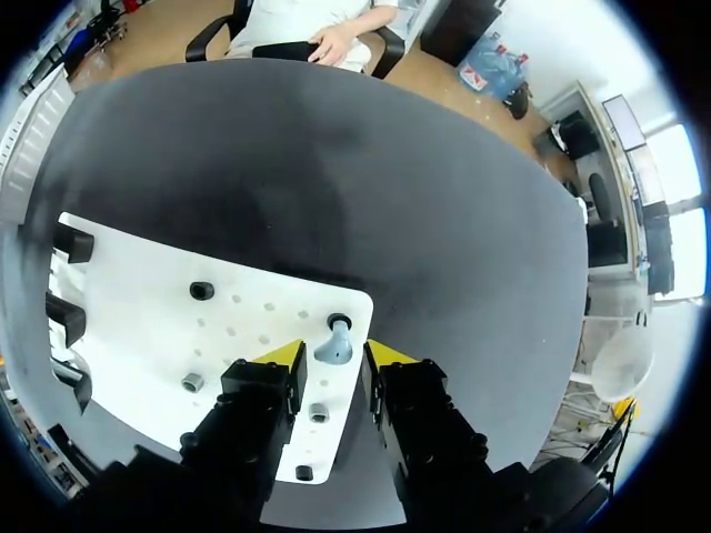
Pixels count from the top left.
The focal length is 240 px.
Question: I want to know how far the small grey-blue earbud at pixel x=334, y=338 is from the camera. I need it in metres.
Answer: 0.104

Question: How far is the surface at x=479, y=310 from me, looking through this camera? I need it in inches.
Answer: 6.4

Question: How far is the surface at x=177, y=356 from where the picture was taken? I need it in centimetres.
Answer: 11.2

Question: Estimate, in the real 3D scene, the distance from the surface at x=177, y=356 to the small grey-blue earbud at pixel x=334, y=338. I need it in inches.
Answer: 4.1

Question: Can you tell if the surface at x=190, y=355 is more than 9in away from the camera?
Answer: no

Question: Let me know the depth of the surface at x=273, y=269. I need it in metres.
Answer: 0.137

